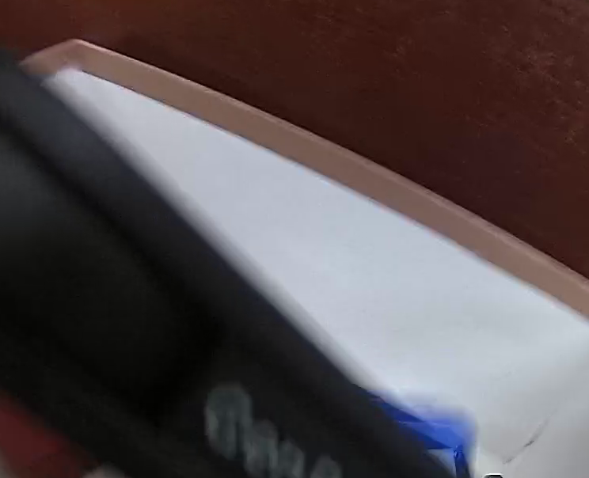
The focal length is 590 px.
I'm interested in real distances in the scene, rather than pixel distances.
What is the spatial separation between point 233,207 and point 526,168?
0.443 feet

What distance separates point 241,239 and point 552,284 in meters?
0.148

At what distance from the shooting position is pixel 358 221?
261 millimetres

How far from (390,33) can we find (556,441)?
195 mm

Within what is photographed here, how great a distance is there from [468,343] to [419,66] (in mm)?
129

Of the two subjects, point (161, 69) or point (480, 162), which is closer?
point (480, 162)

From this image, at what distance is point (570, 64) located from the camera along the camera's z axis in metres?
0.210

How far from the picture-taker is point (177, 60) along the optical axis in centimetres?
27.8

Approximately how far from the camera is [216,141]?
269 millimetres

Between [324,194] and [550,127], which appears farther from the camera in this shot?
[324,194]

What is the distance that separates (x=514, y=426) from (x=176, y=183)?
0.684ft

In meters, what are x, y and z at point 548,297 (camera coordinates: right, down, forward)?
(0.109, 0.023, 0.238)

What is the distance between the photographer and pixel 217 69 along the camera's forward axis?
0.893 feet

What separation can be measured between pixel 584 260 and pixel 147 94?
21.3 cm

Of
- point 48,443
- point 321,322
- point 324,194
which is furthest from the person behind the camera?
point 321,322

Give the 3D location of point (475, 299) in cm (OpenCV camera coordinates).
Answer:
(8.0, 2.6, 25.4)

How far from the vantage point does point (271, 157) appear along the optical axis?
263 millimetres

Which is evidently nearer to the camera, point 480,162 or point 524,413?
point 480,162

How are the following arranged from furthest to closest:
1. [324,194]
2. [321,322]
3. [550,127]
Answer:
[321,322], [324,194], [550,127]

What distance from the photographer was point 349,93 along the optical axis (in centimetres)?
25.2

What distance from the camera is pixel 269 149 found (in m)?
0.262

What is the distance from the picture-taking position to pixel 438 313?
265 millimetres

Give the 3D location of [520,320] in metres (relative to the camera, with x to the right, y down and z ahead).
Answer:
(0.100, 0.035, 0.248)
